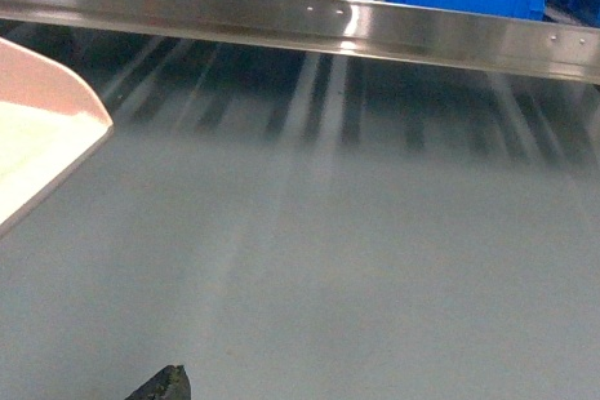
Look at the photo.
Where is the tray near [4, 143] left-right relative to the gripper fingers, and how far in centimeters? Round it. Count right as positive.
-20

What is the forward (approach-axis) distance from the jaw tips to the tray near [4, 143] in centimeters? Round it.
20

